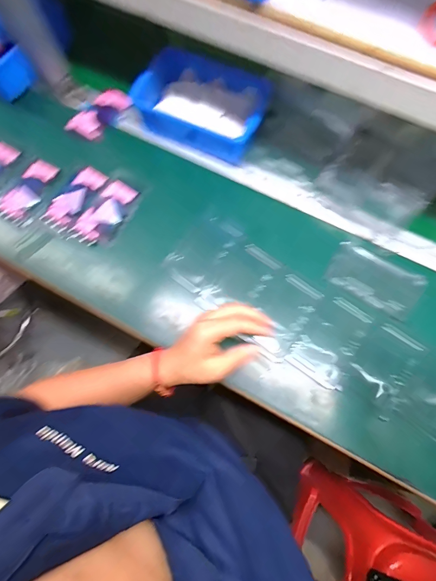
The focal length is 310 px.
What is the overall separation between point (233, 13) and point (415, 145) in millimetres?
323

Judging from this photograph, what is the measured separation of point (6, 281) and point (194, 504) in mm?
738

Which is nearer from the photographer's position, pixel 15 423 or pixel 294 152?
pixel 15 423

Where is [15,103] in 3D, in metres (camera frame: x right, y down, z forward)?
(-0.379, -0.351, 0.584)

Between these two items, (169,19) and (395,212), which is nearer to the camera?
(169,19)

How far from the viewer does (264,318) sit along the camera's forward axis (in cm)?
36.9

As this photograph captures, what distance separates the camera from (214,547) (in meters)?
0.220

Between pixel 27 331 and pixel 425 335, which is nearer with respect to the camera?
pixel 425 335

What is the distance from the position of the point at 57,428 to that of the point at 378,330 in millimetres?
411

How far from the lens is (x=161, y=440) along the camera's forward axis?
294 millimetres

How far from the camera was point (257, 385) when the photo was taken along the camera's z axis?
1.400ft

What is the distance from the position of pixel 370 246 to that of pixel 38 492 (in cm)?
49.3

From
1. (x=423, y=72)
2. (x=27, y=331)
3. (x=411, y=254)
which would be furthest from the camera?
(x=27, y=331)

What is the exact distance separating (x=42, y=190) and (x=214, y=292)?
0.342 meters

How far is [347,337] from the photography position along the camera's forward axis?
44.3 centimetres

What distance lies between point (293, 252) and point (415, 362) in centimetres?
23.0

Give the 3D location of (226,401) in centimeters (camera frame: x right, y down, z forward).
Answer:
(1.7, 20.6, 57.4)

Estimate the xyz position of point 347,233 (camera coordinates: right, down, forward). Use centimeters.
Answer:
(20.6, -9.0, 49.4)

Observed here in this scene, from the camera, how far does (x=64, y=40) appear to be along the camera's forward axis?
0.536 meters

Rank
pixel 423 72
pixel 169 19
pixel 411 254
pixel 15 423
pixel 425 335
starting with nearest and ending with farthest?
pixel 15 423
pixel 423 72
pixel 169 19
pixel 425 335
pixel 411 254

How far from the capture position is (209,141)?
1.637 feet

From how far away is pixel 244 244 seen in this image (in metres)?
0.485

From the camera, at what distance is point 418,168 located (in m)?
0.475
